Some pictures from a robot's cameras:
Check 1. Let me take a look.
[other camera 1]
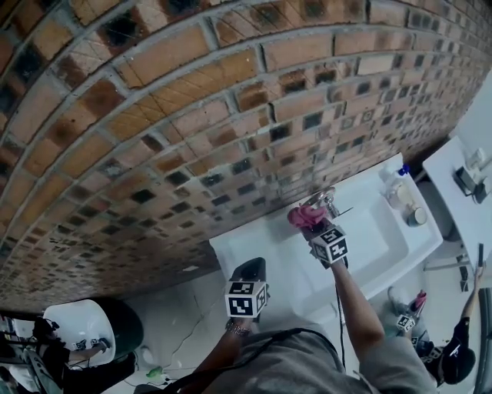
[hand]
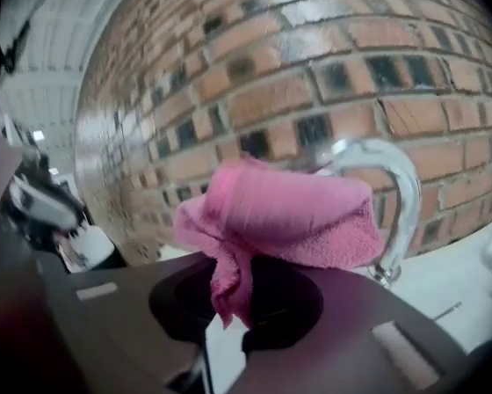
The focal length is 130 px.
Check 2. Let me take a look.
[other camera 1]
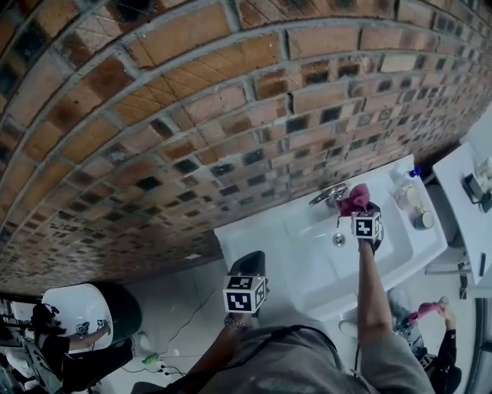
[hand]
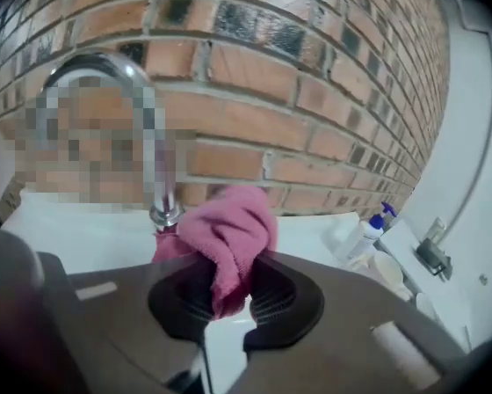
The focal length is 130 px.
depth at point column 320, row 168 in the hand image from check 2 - 23.5 cm
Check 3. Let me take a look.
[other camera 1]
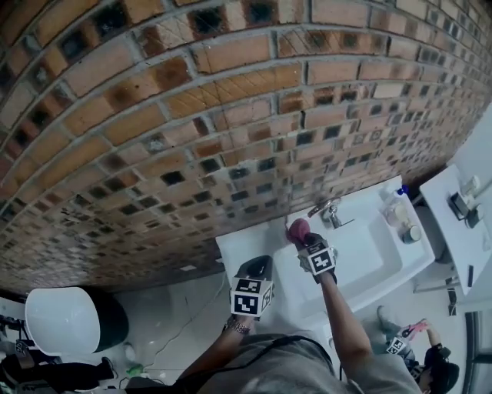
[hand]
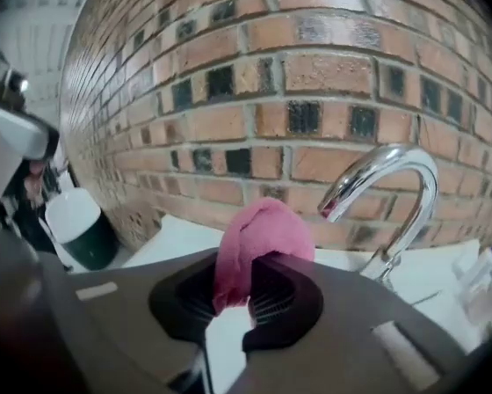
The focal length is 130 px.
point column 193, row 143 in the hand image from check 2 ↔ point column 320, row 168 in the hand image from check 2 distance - 22.7 cm
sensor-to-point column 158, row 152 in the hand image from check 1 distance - 24.6 cm
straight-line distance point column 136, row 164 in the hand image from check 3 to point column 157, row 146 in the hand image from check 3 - 14.1 cm
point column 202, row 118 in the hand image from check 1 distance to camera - 18.3 cm
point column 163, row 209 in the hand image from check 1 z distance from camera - 30.8 cm
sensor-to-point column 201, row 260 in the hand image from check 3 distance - 8.2 cm
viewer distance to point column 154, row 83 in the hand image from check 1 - 19.0 cm
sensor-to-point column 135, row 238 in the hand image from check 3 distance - 73.8 cm
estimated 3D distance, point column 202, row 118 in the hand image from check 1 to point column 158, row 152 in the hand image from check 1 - 14.1 cm
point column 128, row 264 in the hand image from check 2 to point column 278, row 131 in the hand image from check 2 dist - 30.4 cm
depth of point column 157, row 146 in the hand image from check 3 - 25.0 cm
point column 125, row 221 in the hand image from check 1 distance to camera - 51.3 cm
